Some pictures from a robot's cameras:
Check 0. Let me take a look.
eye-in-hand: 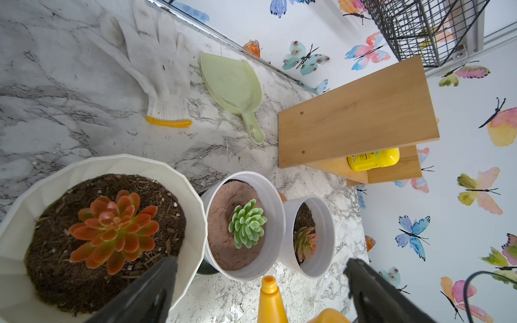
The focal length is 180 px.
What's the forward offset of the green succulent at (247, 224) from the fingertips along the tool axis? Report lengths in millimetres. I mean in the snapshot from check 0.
Around 120 mm to go.
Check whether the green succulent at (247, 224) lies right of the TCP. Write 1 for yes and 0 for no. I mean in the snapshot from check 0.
0
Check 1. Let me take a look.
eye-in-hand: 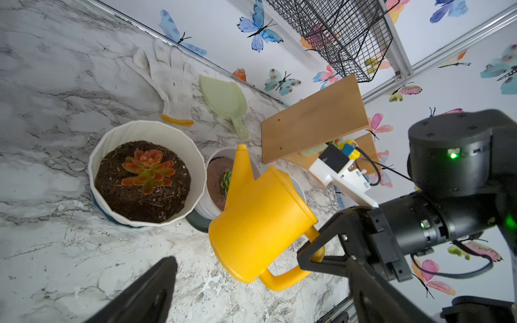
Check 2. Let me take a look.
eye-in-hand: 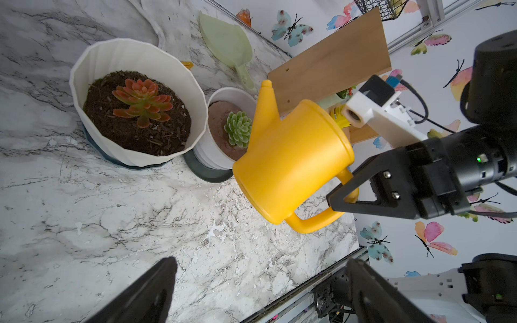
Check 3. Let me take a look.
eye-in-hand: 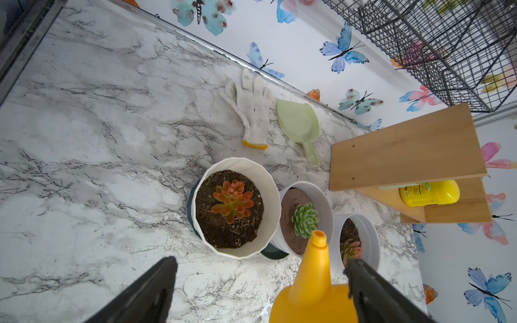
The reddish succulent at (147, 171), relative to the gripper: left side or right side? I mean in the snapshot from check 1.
Left!
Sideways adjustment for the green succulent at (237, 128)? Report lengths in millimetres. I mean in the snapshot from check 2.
40 mm left, more or less.
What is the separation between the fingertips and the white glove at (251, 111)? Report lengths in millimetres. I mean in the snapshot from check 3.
Roughly 408 mm.
